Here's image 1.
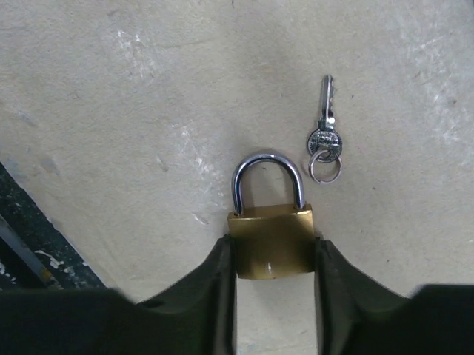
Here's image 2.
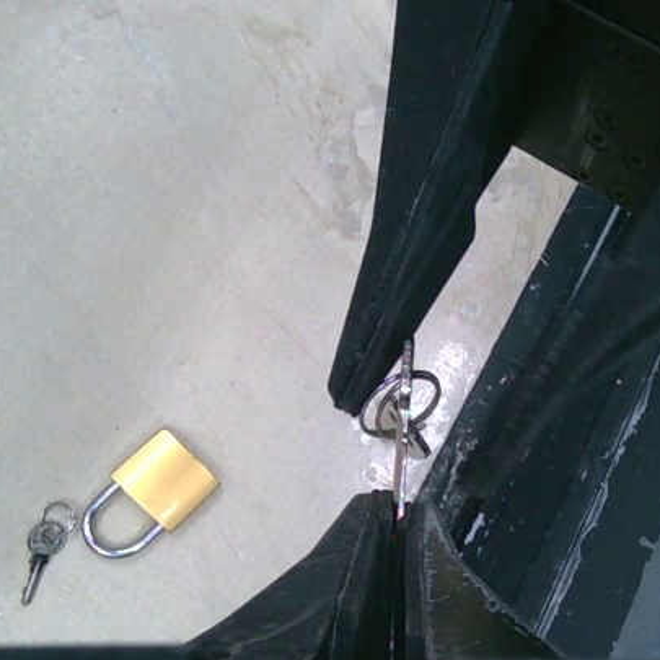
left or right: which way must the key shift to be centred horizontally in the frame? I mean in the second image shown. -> Right.
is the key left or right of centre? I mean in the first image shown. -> Right.
